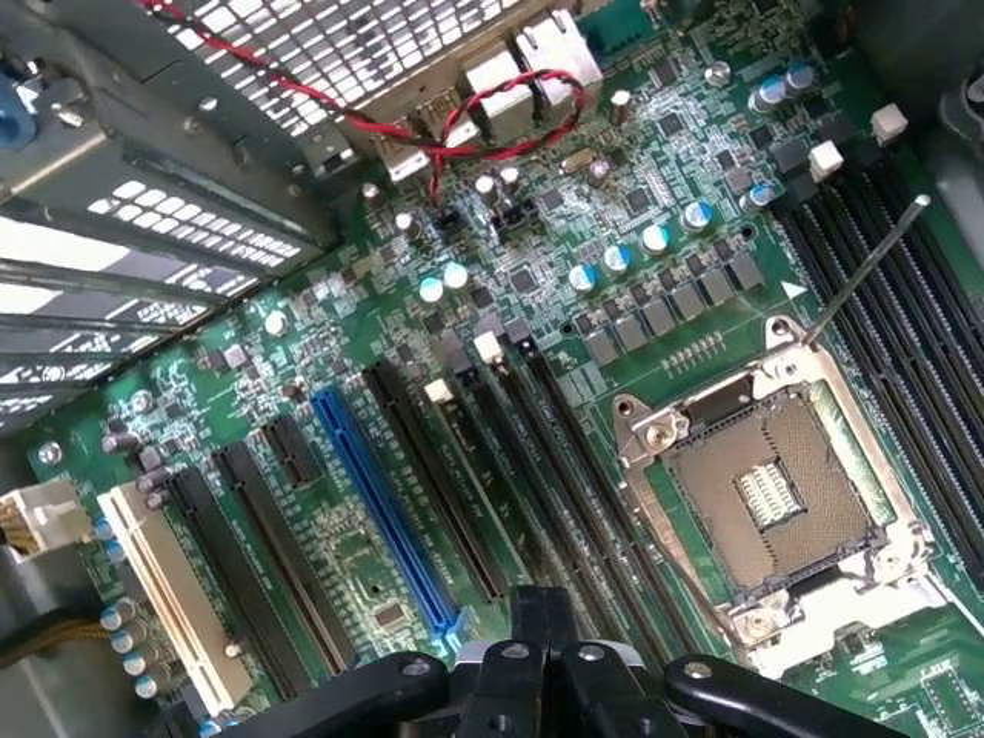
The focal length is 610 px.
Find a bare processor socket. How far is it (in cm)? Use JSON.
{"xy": [764, 497], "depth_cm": 20.1}
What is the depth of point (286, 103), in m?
0.155
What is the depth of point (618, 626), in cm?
20.4
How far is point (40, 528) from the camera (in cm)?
20.2
